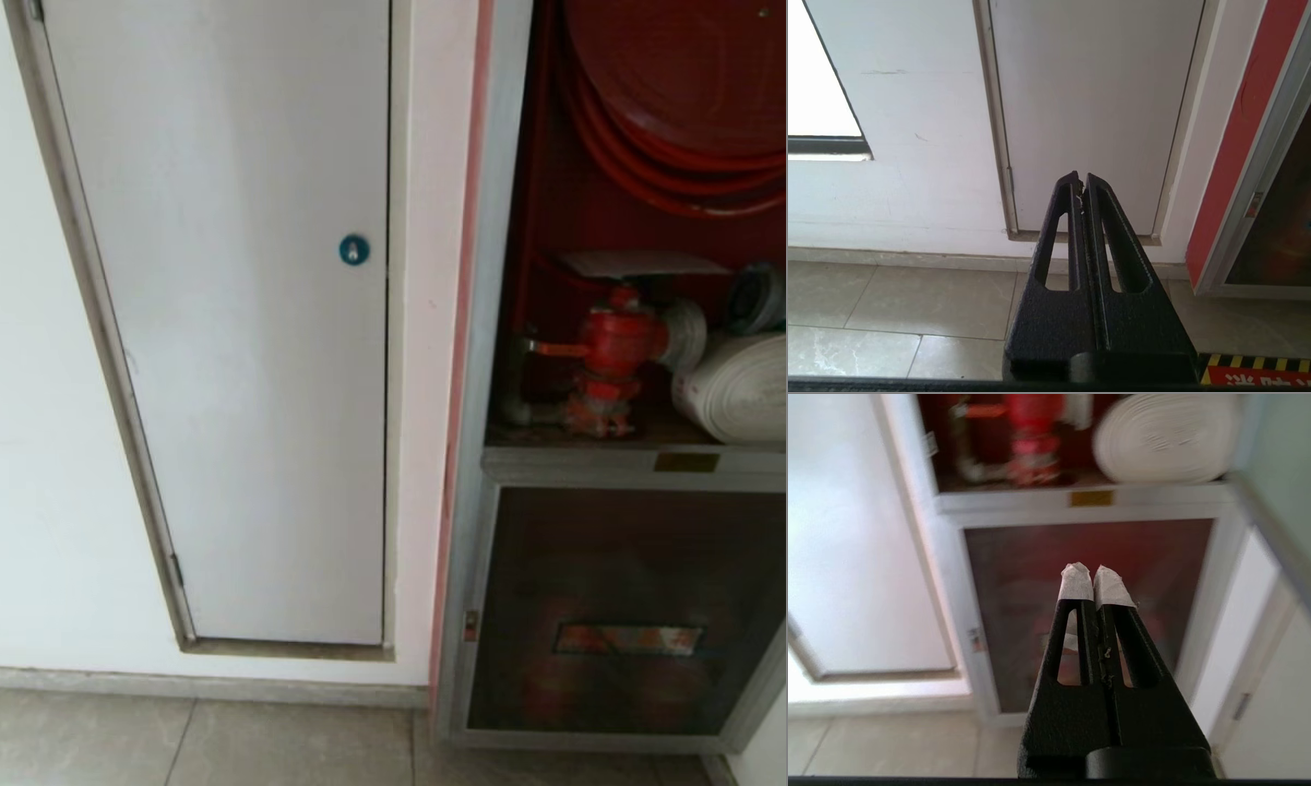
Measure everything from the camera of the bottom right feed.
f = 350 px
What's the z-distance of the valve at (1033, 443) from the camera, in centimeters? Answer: 71.0 cm
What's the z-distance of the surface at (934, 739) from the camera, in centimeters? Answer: 135.2 cm
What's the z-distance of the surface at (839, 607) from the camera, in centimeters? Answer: 116.9 cm
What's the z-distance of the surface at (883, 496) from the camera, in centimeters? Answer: 95.1 cm
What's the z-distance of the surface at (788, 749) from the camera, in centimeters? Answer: 133.1 cm
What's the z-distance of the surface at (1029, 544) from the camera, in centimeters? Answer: 79.5 cm
